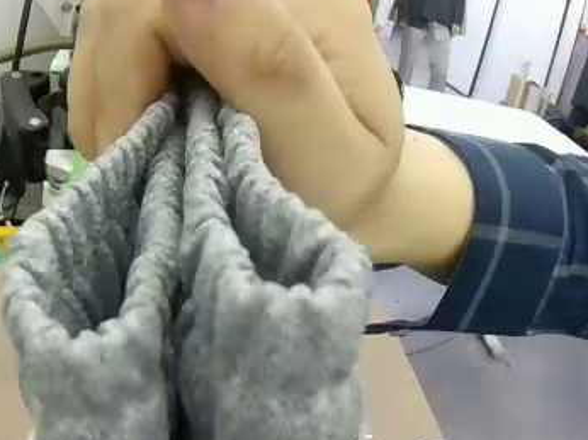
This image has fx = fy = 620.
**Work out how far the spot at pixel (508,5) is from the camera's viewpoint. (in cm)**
528.2 centimeters

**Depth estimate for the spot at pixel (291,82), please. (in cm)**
14.3 centimeters

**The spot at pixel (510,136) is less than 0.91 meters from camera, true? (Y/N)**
N

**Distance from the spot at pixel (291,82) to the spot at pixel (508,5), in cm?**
585.0 centimeters

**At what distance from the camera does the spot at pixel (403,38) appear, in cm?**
445.4 centimeters

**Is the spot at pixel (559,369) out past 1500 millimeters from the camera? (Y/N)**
Y

